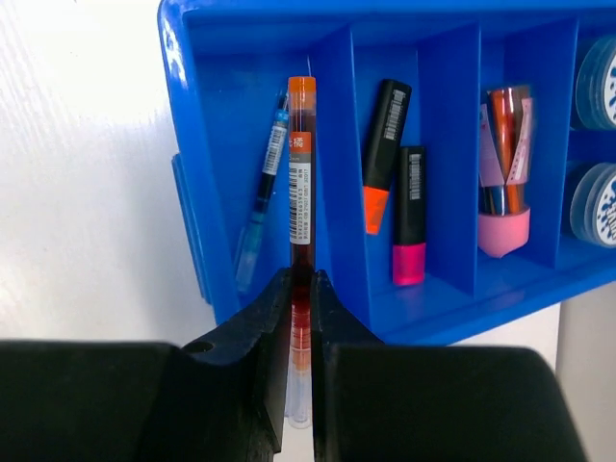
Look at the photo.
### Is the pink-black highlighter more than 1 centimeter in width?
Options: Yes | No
Yes

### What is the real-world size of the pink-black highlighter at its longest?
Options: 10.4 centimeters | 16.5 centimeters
10.4 centimeters

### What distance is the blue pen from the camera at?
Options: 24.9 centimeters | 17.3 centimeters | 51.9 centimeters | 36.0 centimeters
24.9 centimeters

